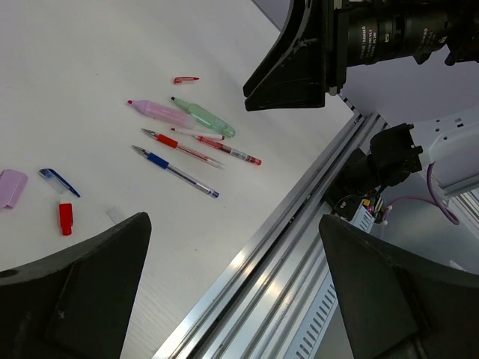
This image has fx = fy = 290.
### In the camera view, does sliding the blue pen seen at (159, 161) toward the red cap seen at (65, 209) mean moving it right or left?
Left

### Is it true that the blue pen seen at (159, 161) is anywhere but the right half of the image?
Yes

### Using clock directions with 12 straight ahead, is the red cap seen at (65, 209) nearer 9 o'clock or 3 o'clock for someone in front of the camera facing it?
3 o'clock

